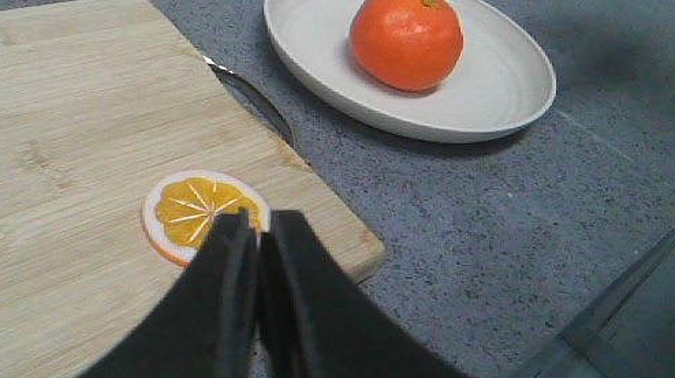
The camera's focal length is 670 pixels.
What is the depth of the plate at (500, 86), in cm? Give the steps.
True size ~ 19.3 cm
Edges: (264, 2), (550, 104)
Size in pixels = sqrt((550 - 264)**2 + (104 - 2)**2) = 304 px
Distance from the camera = focal length * true size / size in pixels = 670 * 19.3 / 304 = 42.5 cm
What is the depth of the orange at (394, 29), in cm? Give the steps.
True size ~ 6.9 cm
Edges: (359, 8), (454, 65)
Size in pixels = sqrt((454 - 359)**2 + (65 - 8)**2) = 111 px
Distance from the camera = focal length * true size / size in pixels = 670 * 6.9 / 111 = 41.6 cm
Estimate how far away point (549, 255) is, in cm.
35.0
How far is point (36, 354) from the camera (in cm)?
24.2
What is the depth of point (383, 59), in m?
0.414
